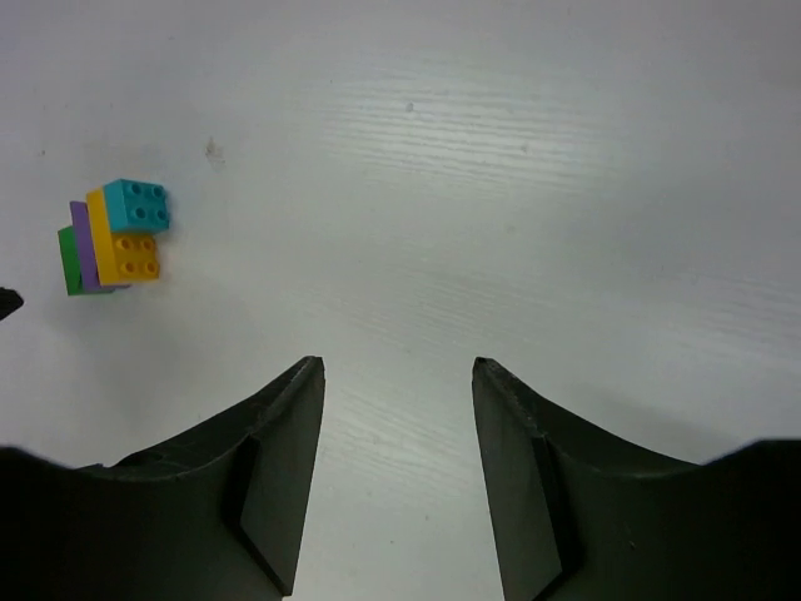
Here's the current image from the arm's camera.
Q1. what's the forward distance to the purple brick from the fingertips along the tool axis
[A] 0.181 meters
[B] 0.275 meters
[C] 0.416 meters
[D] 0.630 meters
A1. [A] 0.181 meters

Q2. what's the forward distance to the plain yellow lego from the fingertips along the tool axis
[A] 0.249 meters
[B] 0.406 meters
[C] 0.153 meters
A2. [C] 0.153 meters

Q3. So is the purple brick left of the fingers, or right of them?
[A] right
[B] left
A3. [B] left

